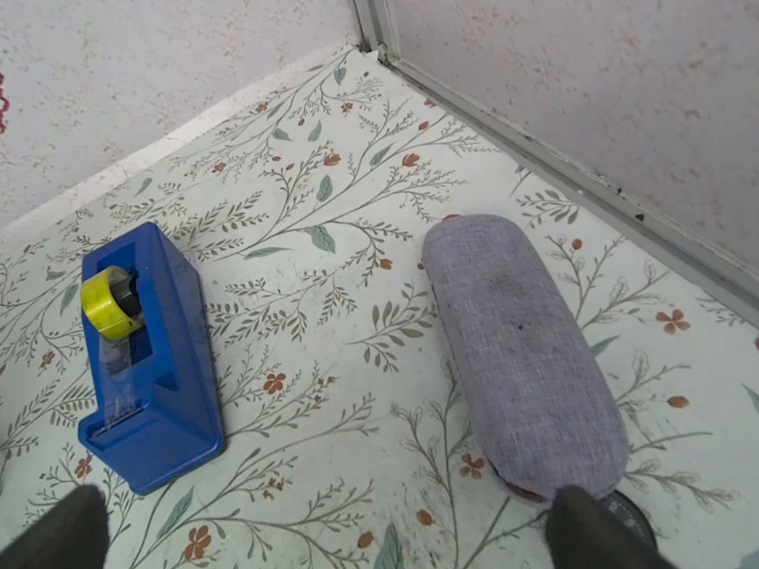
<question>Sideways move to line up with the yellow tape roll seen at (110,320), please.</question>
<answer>Maybe 13.7cm left.</answer>
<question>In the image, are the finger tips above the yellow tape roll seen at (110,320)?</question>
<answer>No.</answer>
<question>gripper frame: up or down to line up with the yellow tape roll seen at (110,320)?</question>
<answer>It's down in the gripper's frame.</answer>
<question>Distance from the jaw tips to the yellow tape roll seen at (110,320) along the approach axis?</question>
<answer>About 17.0cm, forward only.</answer>
